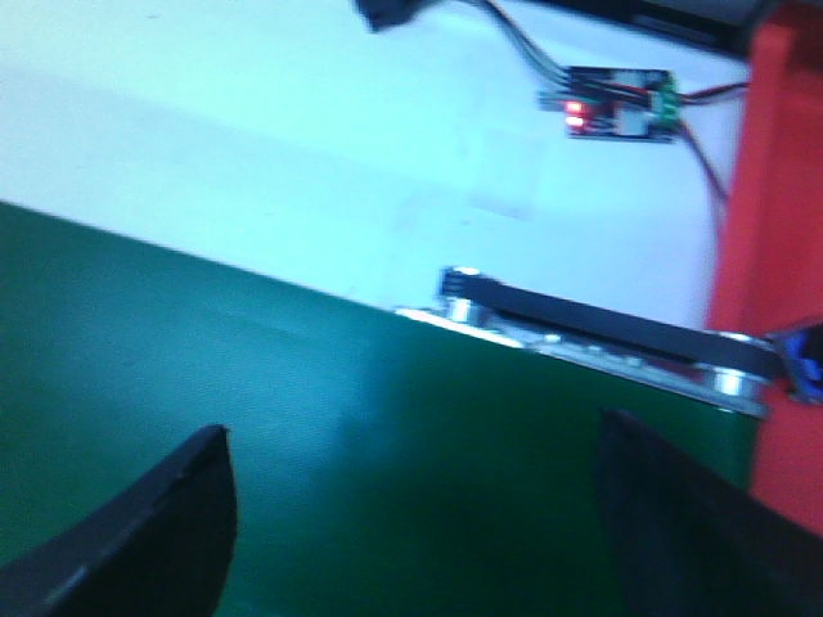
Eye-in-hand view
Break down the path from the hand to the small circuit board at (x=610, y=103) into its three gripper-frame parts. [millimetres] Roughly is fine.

right by 89 millimetres, up by 50 millimetres, forward by 211 millimetres

